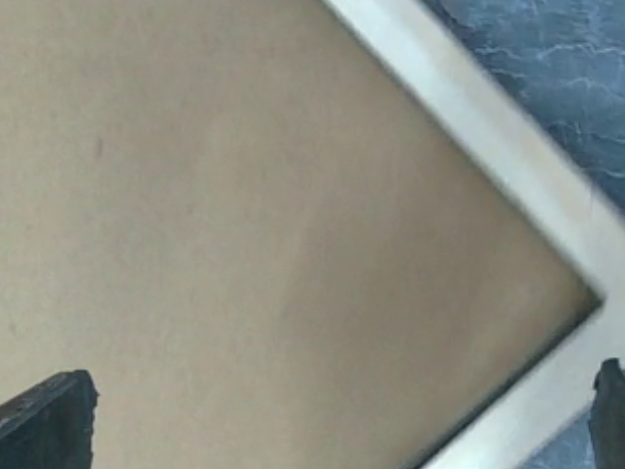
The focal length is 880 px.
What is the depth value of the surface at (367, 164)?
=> 219 millimetres
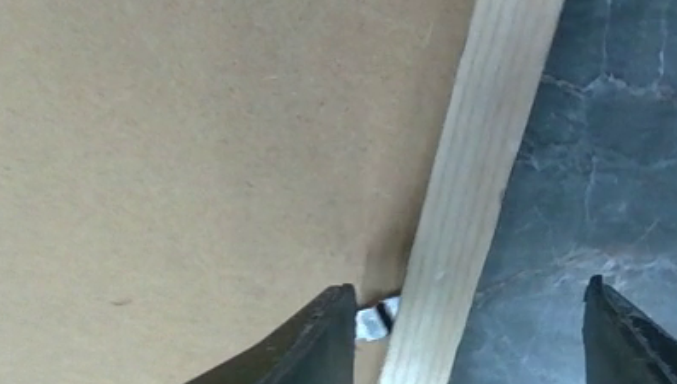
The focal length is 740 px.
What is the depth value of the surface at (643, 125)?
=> 143 millimetres
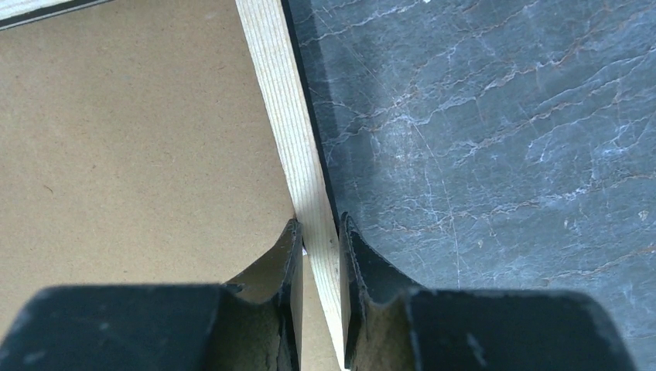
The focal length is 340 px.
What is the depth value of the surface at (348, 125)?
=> 144 millimetres
